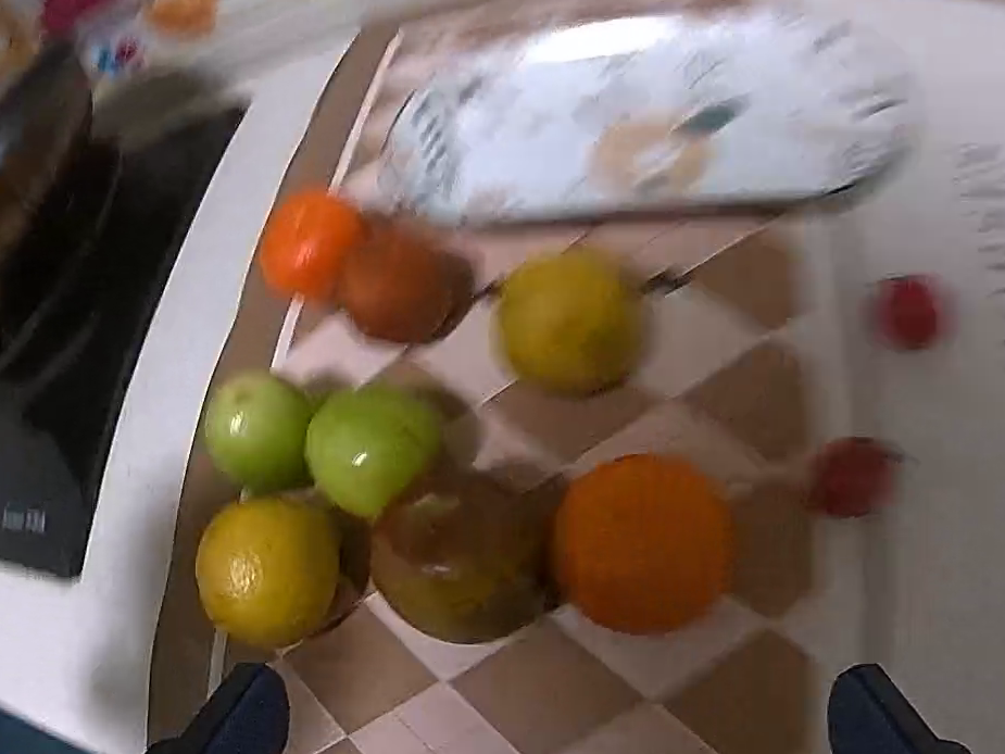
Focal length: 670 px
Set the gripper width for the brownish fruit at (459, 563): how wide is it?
5.9 cm
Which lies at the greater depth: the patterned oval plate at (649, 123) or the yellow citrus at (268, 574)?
the patterned oval plate
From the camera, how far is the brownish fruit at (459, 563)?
20.4 cm
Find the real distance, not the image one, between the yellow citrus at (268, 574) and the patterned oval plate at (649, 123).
27.6 cm
